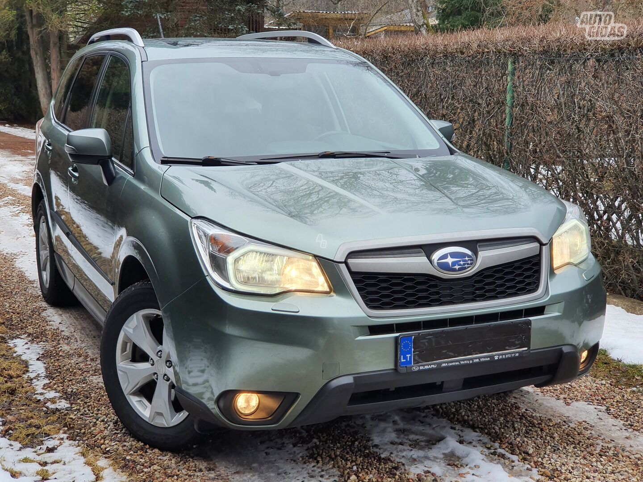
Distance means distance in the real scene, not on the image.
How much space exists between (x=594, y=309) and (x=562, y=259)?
25 centimetres

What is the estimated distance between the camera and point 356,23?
35.5 meters

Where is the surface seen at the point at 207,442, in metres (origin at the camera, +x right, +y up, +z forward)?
(-0.52, -0.92, 3.23)

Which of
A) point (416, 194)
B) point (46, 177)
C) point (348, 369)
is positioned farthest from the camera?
point (46, 177)

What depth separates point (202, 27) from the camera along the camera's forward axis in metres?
20.4

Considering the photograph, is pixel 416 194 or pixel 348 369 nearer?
pixel 348 369

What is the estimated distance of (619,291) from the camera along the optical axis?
576 cm

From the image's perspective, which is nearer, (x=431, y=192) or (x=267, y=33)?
(x=431, y=192)

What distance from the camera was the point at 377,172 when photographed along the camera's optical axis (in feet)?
10.8

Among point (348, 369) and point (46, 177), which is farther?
point (46, 177)

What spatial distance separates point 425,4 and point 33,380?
29.3m

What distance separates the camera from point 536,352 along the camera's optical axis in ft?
9.06

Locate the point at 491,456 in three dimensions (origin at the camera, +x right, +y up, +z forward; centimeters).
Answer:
(76, -96, 315)

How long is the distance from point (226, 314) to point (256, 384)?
0.88 feet

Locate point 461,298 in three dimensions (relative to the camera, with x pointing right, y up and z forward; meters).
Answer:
(0.53, -0.22, 2.68)

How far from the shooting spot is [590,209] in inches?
228

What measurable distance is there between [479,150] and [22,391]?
4.89m

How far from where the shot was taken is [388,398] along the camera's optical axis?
2.65 metres

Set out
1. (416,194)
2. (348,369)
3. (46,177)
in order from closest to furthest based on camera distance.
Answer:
1. (348,369)
2. (416,194)
3. (46,177)

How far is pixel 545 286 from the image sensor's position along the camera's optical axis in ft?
9.19

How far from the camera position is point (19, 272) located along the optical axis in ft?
21.1

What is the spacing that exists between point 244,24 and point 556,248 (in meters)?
19.6

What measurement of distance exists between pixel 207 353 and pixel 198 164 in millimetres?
1038
